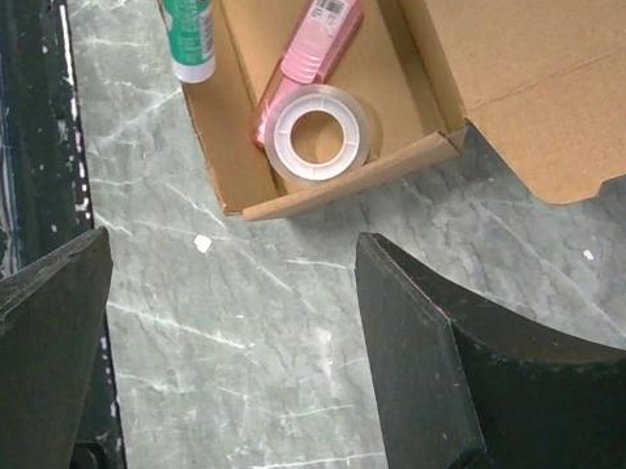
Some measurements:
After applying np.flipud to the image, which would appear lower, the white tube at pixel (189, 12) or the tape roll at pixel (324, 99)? The white tube
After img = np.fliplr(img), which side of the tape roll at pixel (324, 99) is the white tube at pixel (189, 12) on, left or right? Right
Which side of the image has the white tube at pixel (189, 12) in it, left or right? Left
